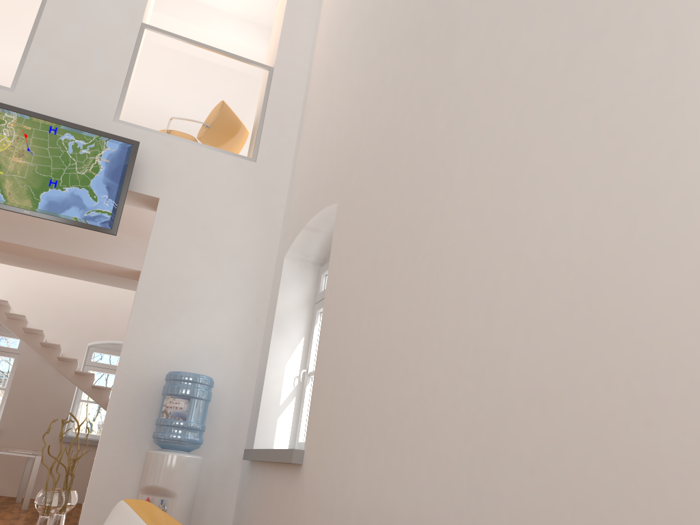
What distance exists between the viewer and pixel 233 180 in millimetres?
5640

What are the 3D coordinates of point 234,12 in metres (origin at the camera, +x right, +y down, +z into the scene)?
(-1.66, -3.61, 8.76)

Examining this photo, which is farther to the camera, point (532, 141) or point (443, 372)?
point (443, 372)

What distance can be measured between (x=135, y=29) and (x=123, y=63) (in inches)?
15.3

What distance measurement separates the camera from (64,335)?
10588mm

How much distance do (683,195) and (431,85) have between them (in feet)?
5.94

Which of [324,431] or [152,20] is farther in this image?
[152,20]

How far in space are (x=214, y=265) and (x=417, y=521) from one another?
358 centimetres

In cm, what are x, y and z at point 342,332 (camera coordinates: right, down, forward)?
(-4, 40, 344)

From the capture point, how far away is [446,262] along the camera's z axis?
2453 millimetres

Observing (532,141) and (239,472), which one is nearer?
(532,141)

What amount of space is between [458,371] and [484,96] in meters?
1.12

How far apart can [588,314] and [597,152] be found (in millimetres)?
477

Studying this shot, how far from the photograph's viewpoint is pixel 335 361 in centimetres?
343

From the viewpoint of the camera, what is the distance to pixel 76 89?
5.32 m

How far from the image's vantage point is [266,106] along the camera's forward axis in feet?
19.7

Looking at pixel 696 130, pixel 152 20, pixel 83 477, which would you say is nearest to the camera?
pixel 696 130

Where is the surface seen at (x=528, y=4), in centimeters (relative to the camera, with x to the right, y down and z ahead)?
(68, -99, 232)

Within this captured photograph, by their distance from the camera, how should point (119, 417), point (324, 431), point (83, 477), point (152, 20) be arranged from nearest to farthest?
1. point (324, 431)
2. point (119, 417)
3. point (152, 20)
4. point (83, 477)

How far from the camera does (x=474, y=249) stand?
7.44 ft

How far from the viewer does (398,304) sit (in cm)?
280

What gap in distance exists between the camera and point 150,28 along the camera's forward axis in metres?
5.76

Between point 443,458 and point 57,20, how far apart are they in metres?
5.26
